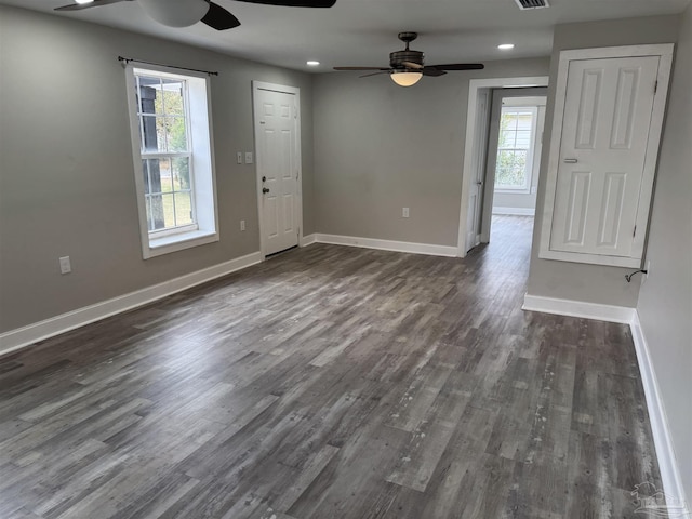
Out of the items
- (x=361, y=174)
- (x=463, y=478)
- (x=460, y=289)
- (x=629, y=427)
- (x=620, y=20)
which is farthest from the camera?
(x=361, y=174)

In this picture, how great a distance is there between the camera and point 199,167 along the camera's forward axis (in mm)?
4867

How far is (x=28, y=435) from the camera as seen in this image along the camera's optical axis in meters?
2.33

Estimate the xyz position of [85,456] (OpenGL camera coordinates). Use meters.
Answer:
(-1.21, -0.91, -2.17)

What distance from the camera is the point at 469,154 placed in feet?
18.7

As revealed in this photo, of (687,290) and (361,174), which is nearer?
(687,290)

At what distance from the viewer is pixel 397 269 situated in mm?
5500

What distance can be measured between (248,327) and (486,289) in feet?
7.99

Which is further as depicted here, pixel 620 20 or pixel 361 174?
pixel 361 174

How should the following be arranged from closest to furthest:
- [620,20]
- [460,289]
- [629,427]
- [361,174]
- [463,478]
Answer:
[463,478]
[629,427]
[620,20]
[460,289]
[361,174]

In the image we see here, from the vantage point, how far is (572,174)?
372cm

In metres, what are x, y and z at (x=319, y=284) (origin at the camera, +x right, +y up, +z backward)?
(-0.28, -0.26, -4.87)

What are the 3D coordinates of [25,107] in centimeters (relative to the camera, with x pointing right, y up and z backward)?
(-221, 105, -322)

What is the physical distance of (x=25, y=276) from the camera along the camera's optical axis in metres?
3.33

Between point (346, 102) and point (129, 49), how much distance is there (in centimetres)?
307

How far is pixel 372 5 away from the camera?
10.1ft

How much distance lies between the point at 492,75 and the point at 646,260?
2835 mm

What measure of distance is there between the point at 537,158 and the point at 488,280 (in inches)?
214

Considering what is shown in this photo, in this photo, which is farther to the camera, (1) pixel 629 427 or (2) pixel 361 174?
(2) pixel 361 174

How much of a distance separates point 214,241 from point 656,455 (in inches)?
165

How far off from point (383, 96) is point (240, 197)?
2.31m

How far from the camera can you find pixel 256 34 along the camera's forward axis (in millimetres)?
3891

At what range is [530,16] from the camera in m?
3.35
